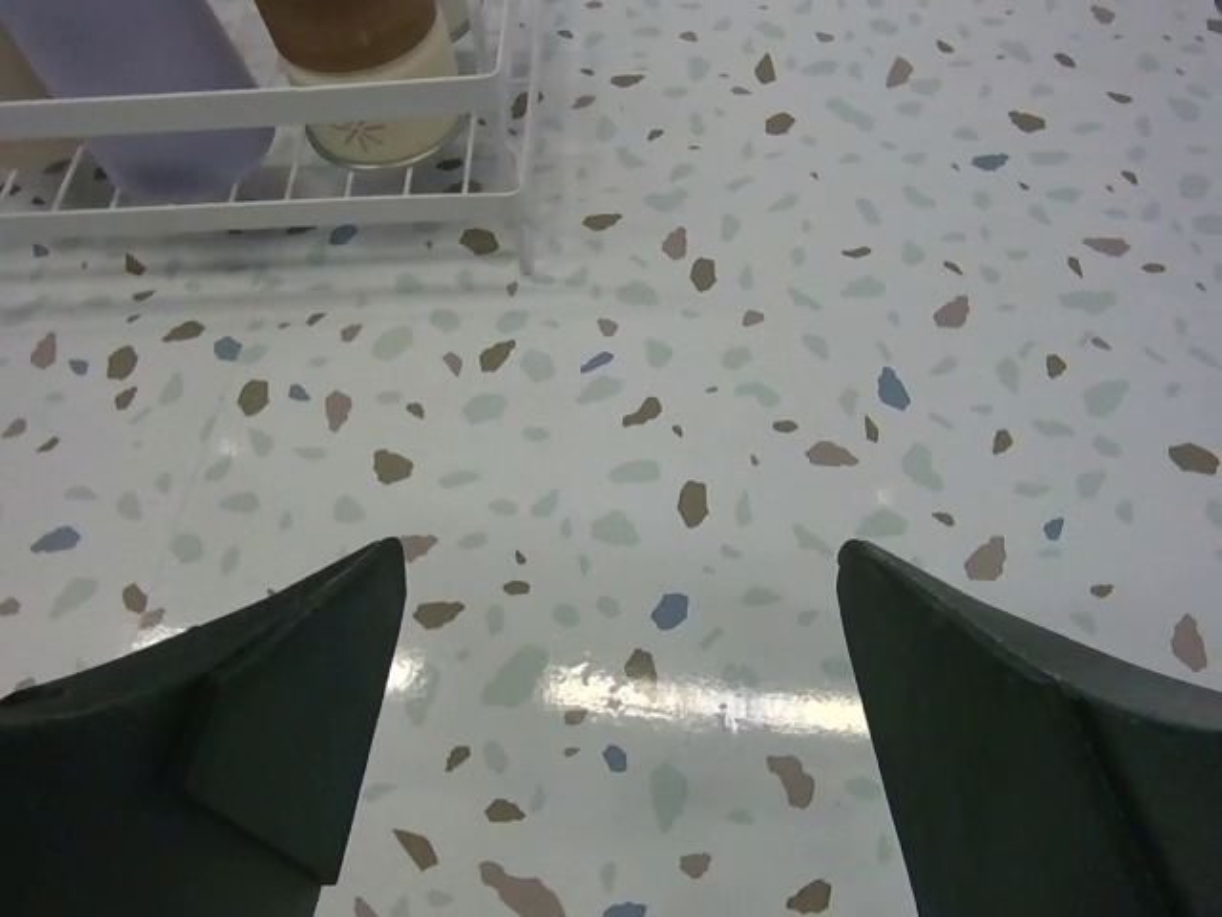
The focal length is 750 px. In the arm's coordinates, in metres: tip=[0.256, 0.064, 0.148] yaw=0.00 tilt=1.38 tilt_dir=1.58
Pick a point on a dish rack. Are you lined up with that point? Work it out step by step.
Dish rack: pixel (79, 214)
Going straight down, the gripper lands at: (642, 707)
Gap right in the picture ≈ -0.235 m
Gap up in the picture ≈ 0.189 m
Picture right, in the arm's axes = (cos(yaw), sin(yaw)) = (cos(0.00), sin(0.00)) = (1.000, 0.000)
Picture up, in the arm's axes = (-sin(yaw), cos(yaw)) = (0.000, 1.000)
Move = gap right * picture right + gap up * picture up = -0.235 * (1.000, 0.000) + 0.189 * (0.000, 1.000) = (-0.235, 0.189) m
Target = tip + move = (0.256, 0.064) + (-0.235, 0.189) = (0.021, 0.253) m
Length of the move = sqrt((-0.235)^2 + 0.189^2) = 0.302 m
Lined up (within 0.02 m)? 0.302 >= 0.02, so no
